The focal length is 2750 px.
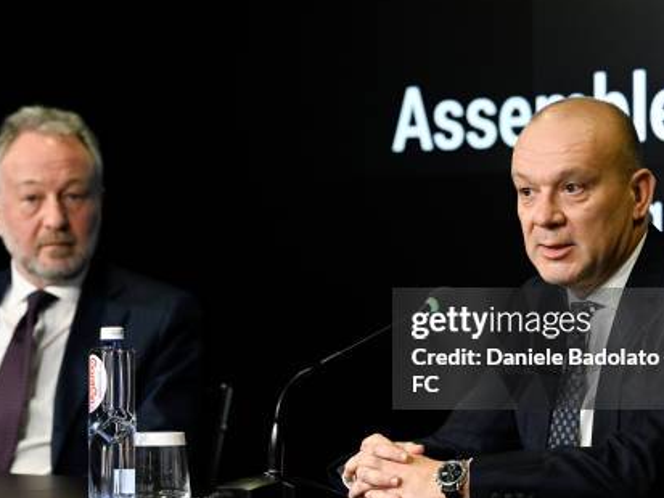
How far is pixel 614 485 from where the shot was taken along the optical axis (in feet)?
14.8

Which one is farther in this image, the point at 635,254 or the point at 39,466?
the point at 39,466

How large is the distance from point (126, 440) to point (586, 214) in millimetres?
1287

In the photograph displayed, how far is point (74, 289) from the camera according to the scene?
24.2 ft

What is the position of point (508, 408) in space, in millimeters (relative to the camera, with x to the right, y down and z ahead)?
(365, 330, 5685)

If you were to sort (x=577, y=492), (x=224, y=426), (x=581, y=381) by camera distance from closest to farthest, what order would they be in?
(x=577, y=492) → (x=581, y=381) → (x=224, y=426)

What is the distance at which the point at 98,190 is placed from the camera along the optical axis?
7540 millimetres

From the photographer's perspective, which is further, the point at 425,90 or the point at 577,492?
the point at 425,90

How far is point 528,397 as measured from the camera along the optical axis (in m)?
5.57

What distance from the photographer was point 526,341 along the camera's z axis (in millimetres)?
6150

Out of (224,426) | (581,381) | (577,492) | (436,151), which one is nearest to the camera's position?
(577,492)

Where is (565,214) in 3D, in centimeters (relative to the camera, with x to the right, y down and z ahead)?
(47, -7, 561)

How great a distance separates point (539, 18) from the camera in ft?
26.5

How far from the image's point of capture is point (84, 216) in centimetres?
746

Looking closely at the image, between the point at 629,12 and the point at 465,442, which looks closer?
the point at 465,442

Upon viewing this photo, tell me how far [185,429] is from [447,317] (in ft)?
3.60

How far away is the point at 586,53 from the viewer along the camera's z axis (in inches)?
312

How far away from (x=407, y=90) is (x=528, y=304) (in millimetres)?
2296

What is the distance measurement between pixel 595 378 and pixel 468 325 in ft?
7.42

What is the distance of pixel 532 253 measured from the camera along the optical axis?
5669mm

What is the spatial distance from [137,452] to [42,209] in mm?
2787

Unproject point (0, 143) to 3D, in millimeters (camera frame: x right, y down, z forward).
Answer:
(-915, -291, 7592)

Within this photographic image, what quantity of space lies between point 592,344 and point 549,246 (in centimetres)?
25
